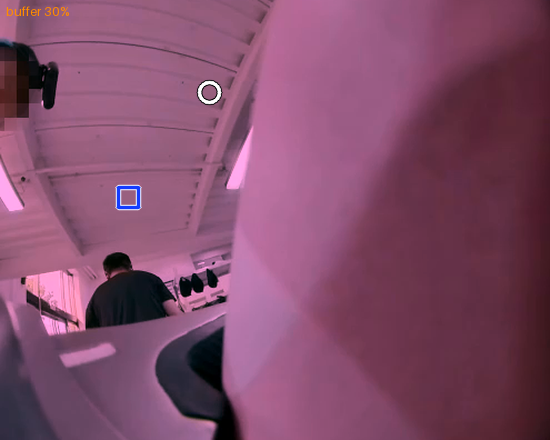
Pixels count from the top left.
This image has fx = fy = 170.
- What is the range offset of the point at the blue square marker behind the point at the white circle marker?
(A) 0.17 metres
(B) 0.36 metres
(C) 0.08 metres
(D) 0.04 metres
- B
